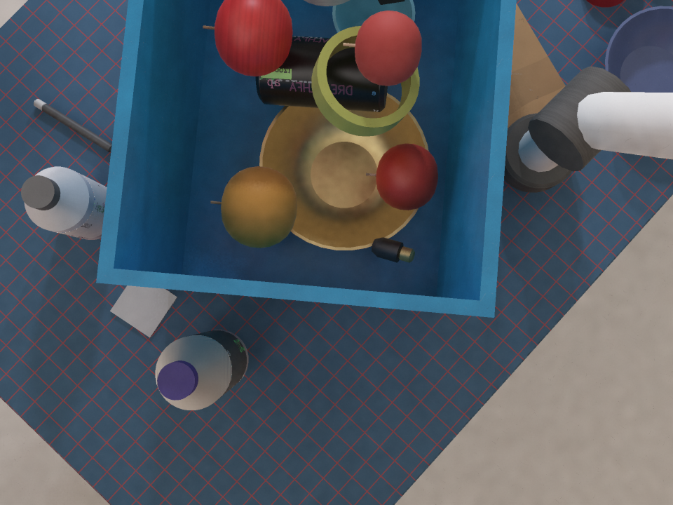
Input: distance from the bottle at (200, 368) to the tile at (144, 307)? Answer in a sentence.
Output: The 3D distance between the bottle at (200, 368) and the tile at (144, 307) comes to 192 mm.
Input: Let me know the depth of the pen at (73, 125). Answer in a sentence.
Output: Measured from the camera, the pen at (73, 125) is 717 mm away.
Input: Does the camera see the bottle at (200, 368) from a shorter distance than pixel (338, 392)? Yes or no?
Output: Yes.
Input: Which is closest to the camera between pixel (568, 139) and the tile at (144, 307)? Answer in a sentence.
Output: Between pixel (568, 139) and the tile at (144, 307), the one more in the foreground is pixel (568, 139).
